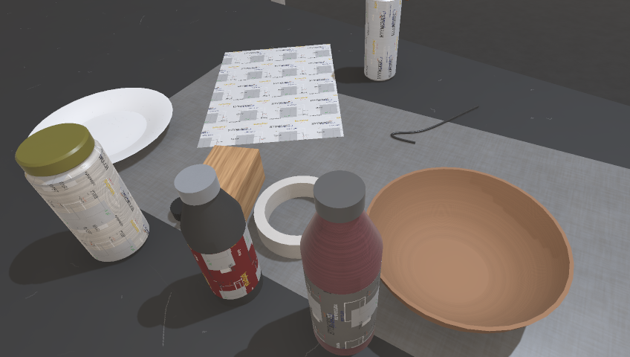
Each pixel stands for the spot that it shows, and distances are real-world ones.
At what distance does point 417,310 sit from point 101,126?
53.9 cm

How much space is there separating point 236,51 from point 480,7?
2332mm

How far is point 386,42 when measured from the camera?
579 mm

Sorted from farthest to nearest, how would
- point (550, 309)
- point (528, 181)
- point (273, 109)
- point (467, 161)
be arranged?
point (273, 109)
point (467, 161)
point (528, 181)
point (550, 309)

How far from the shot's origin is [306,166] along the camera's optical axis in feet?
1.61

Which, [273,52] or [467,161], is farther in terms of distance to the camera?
[273,52]

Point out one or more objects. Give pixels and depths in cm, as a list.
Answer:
- bowl [470, 250]: 37.8 cm
- jar [84, 190]: 33.1 cm

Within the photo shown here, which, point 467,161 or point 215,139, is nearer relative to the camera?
point 467,161

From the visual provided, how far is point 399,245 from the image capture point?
14.95 inches

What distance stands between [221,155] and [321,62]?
0.33 m

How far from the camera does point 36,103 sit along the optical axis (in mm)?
655

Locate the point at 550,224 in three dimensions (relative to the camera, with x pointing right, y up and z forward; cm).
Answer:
(20.9, -4.1, 33.2)

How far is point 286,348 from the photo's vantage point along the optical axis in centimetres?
32.6

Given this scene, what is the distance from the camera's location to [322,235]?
22.6cm

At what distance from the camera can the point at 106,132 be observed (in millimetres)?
570

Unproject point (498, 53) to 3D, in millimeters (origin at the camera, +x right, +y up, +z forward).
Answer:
(1002, 678, 2038)

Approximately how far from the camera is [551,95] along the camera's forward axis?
56.6 cm

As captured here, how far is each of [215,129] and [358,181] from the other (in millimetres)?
394
